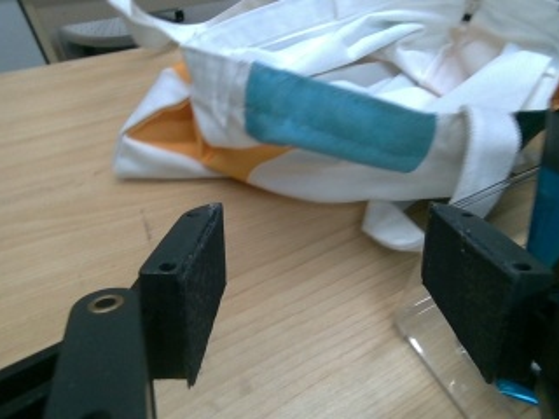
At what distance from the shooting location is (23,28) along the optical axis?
1124mm

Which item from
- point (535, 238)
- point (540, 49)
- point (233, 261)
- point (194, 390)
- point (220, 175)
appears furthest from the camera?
point (540, 49)

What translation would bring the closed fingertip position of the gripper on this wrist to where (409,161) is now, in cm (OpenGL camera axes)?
(5.2, 3.1, -7.1)

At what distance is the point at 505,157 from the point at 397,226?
6.7 cm

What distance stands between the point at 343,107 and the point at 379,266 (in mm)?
103

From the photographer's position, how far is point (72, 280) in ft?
0.732

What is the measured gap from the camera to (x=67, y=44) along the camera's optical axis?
1730mm

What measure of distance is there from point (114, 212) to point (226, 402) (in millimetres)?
150

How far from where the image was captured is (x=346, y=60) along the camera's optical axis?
13.21 inches

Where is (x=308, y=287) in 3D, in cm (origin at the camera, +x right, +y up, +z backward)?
(1.7, -4.5, -21.8)

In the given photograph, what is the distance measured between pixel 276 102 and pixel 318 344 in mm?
124

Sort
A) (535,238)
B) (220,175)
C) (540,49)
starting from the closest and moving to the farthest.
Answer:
(535,238), (220,175), (540,49)

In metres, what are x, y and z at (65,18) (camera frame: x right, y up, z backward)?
(-0.670, 0.600, -1.190)

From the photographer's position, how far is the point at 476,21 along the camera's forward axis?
0.347 metres

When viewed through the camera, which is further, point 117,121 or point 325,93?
point 117,121

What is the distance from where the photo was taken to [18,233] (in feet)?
0.812

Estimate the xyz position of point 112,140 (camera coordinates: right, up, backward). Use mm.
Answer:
(-138, 57, -315)

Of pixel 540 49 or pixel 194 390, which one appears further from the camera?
pixel 540 49

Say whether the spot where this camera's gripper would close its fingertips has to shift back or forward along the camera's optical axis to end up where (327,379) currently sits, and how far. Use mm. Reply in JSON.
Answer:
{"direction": "forward", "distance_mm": 70}

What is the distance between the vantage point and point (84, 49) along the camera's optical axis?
173.1 centimetres

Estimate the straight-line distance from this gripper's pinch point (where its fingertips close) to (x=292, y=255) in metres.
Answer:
0.123

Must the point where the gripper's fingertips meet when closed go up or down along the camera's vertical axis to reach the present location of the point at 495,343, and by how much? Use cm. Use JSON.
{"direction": "down", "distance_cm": 1.9}

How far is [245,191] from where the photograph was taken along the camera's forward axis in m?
0.273

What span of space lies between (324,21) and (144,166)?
0.209 m

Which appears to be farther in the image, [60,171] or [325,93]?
[60,171]

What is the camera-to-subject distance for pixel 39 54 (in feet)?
3.898

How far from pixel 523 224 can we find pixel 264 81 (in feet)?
0.665
